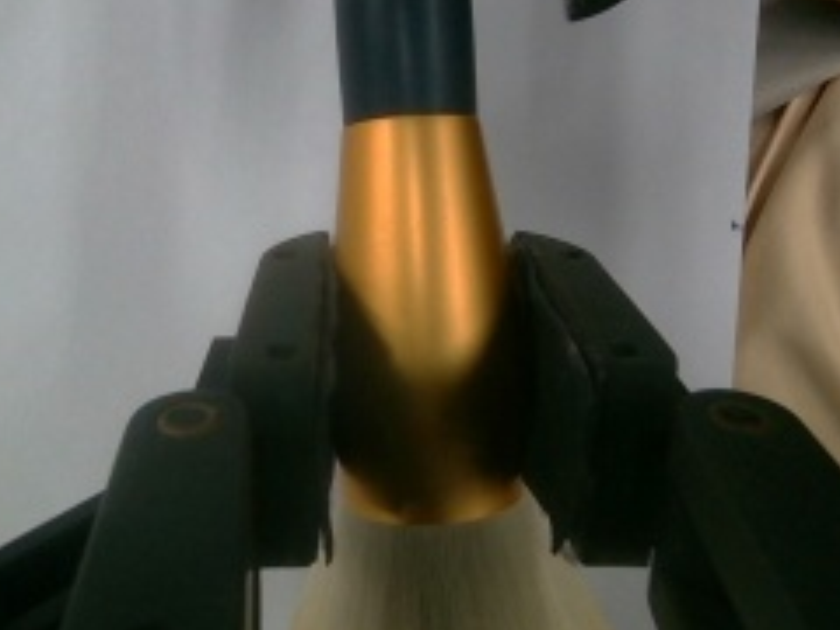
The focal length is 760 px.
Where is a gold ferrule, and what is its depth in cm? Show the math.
Location: (425, 397)
Endpoints: (427, 117), (427, 519)
Size in pixels = 519 - 117 = 402 px
Physical size ≈ 3.9 cm
Distance from the camera = focal length · physical size / size in pixels = 760 · 3.9 / 402 = 7.4 cm
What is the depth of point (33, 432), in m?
0.146
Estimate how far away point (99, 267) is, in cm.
15.2
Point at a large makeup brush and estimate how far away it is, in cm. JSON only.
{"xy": [446, 589], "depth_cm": 7.2}
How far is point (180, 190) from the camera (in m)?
0.156
